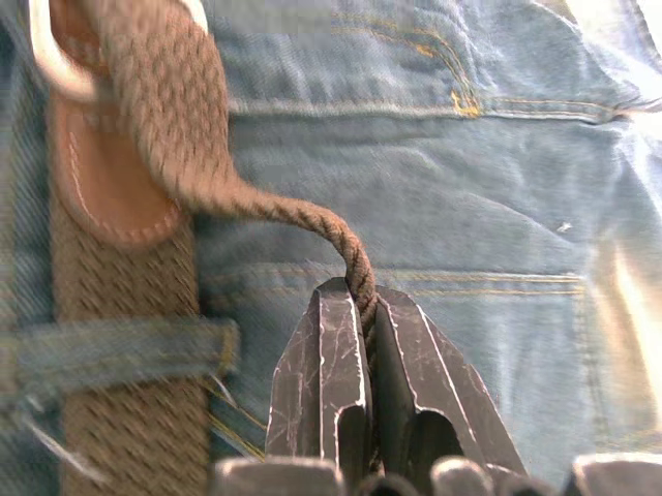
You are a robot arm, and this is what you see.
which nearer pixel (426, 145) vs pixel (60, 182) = pixel (60, 182)
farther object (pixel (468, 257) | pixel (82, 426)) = pixel (468, 257)
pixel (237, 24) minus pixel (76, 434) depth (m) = 0.046
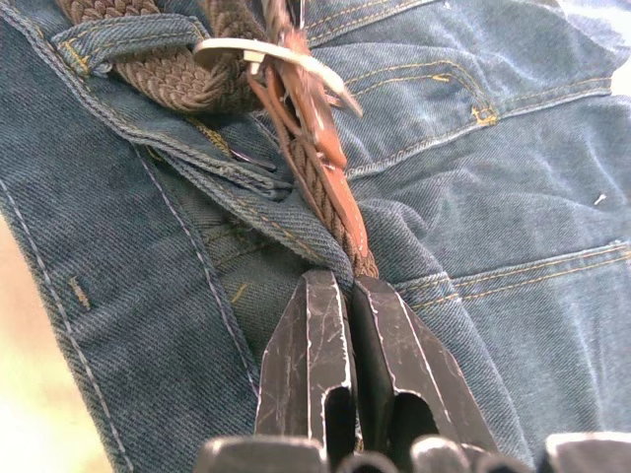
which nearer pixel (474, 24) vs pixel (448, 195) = pixel (448, 195)
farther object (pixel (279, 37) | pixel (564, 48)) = pixel (564, 48)
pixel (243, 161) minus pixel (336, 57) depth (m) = -0.053
